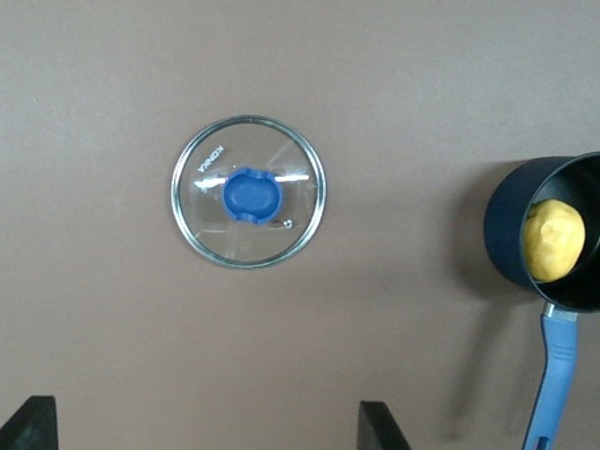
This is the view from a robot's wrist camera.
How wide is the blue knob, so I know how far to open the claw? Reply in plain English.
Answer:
2.5 in or so.
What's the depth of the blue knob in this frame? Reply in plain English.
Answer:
It's about 20.7 in away.
